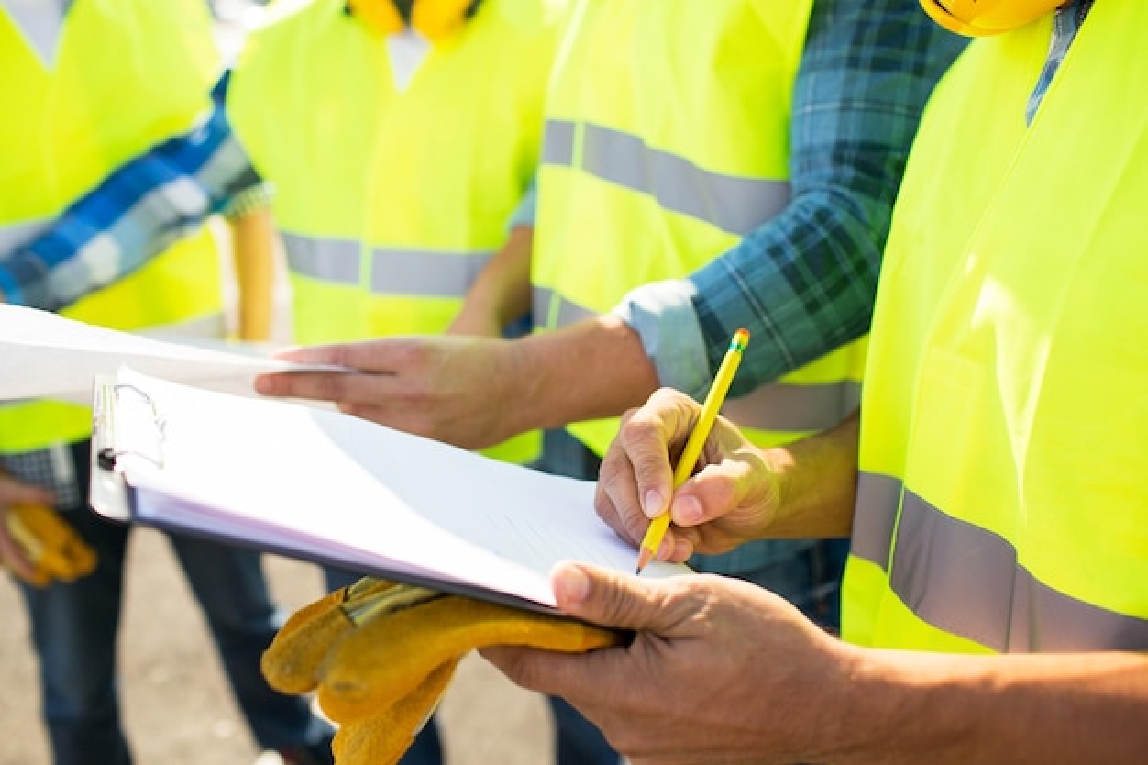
Could you check which is nearer to the camera, the yellow pencil at [695, 441] or the metal clipboard clip at [121, 443]? Answer: That would be the metal clipboard clip.
Could you estimate how far the clipboard is from the camera? Answer: Roughly 97.3 centimetres.
From this vantage point, how far off is the surface at [976, 87]? Answer: It's roughly 107.3 centimetres from the lens.
Straight-line distance, the clipboard at [360, 477] to the metal clipboard clip at [121, 443]? Answer: ~13.1 centimetres
